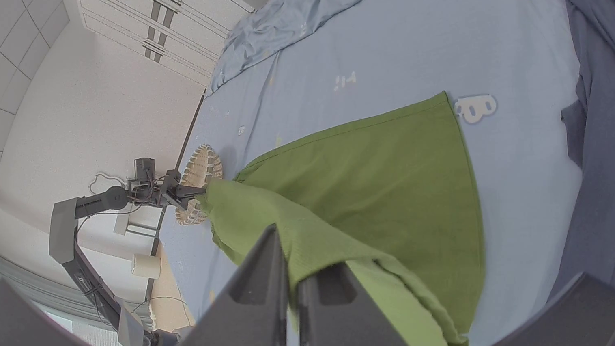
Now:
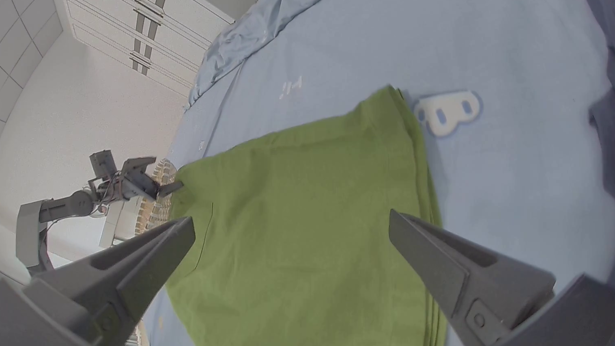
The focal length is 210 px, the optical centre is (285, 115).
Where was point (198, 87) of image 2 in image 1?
[223, 75]
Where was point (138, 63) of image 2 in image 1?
[150, 51]
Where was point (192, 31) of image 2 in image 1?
[210, 19]
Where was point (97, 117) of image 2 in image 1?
[109, 106]
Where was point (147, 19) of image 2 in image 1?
[163, 7]
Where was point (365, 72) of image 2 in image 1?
[415, 75]
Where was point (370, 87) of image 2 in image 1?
[421, 87]
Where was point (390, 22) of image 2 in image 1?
[433, 36]
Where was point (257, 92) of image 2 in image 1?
[306, 83]
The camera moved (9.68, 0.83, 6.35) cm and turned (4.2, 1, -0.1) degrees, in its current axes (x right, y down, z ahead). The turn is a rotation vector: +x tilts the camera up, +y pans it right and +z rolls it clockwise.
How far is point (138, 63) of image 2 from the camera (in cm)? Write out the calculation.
Same point in image 1: (150, 51)
Lens distortion: too large to triangulate
Depth ≈ 195.9 cm
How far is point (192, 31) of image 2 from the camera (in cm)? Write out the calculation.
Same point in image 1: (210, 19)
Lens distortion: too large to triangulate
Depth ≈ 139.0 cm
